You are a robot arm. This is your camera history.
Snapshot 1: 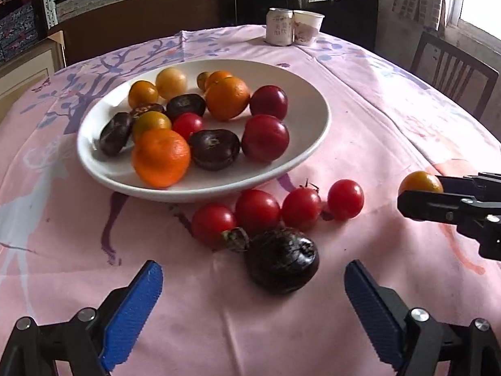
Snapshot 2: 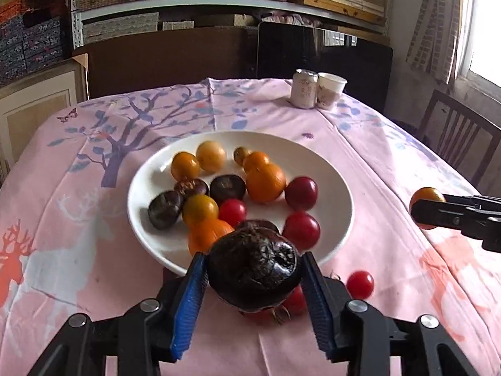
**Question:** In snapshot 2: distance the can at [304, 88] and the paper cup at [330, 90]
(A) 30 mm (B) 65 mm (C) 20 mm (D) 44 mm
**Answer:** B

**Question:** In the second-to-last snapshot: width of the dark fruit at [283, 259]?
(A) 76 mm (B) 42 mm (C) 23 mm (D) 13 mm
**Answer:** B

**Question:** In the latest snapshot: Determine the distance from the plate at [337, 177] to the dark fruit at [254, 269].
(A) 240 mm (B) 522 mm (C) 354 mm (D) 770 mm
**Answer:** A

